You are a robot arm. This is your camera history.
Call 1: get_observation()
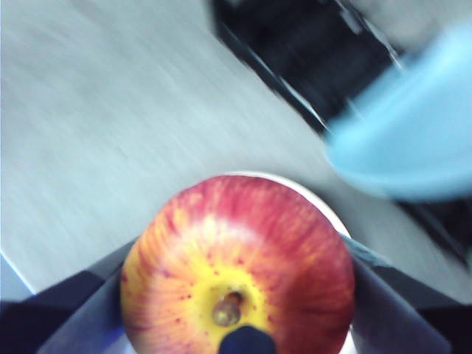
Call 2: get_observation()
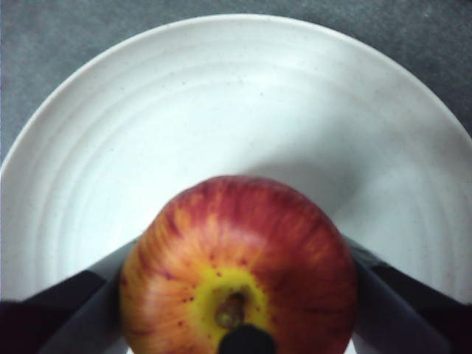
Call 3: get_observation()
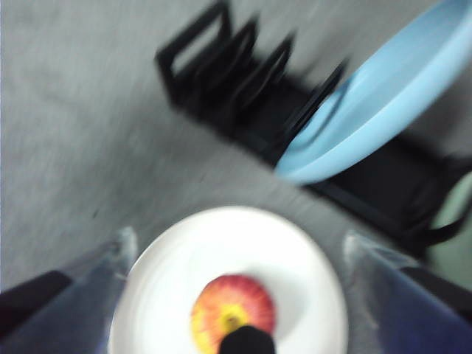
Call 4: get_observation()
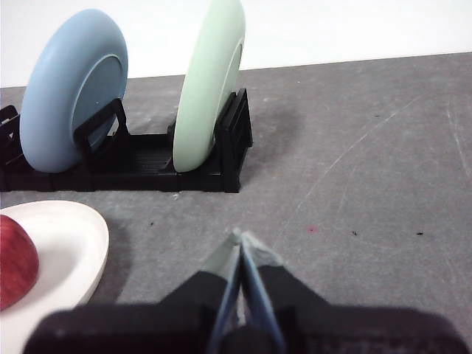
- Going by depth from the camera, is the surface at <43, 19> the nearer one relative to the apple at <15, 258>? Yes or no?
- no
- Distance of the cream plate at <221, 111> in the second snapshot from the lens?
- approx. 5.4in
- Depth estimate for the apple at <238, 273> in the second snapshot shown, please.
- approx. 3.1in
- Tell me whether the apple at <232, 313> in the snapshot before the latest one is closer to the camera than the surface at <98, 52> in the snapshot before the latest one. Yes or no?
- yes
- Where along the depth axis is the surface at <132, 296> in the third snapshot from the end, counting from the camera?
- approx. 3.3in
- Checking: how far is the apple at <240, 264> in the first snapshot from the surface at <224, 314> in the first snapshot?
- approx. 0.5in
